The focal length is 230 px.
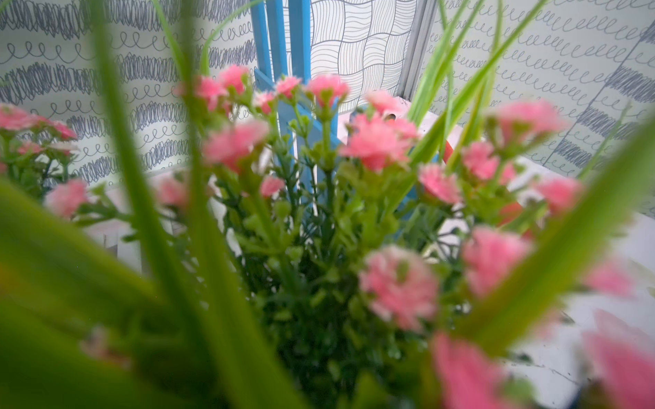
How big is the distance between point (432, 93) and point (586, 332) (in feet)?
0.84

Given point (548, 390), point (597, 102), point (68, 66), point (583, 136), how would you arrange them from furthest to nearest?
point (583, 136)
point (597, 102)
point (68, 66)
point (548, 390)

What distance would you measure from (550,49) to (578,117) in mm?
116

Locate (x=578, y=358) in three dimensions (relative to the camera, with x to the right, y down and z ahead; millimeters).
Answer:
(212, 122, 201)

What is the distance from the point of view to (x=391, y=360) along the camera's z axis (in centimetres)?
6.3

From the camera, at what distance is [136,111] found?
0.31 meters

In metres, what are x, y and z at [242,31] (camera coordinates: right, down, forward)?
(-0.125, -0.238, 0.331)

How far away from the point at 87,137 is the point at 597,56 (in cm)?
72.8

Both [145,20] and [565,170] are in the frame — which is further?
[565,170]

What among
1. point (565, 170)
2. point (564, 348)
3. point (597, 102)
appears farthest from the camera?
point (565, 170)

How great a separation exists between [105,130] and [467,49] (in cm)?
65.0

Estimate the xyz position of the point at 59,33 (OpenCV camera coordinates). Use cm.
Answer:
(-28.6, -17.1, 23.7)

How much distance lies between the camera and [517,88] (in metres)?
0.43

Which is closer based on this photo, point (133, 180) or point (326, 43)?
point (133, 180)

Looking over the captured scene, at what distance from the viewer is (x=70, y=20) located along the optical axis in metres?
0.24

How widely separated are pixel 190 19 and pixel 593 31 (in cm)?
57.0

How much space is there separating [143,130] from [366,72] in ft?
1.44

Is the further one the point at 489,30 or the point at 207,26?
the point at 489,30

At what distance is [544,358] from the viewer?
200mm

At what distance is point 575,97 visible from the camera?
37.9cm

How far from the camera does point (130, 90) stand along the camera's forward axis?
0.30 m

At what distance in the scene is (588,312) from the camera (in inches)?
8.96

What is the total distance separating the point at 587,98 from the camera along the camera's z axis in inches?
14.52
